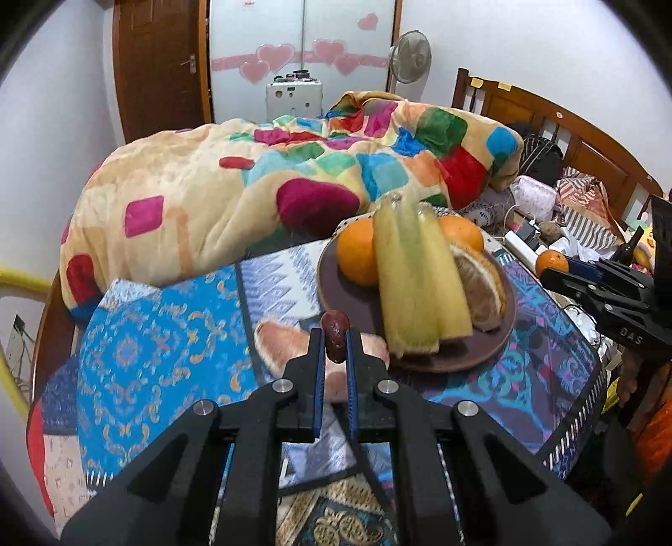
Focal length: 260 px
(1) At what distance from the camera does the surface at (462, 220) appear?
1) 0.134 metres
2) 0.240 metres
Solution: 2)
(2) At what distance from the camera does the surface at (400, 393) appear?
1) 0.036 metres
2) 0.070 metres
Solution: 2)
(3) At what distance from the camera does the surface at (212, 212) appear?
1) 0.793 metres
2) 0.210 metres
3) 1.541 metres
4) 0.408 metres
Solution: 4)
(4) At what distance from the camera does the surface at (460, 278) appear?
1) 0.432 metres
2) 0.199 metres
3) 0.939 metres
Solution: 2)
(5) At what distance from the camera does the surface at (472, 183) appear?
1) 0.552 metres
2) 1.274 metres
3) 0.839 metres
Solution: 1)
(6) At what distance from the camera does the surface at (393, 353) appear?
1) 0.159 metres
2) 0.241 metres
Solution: 1)
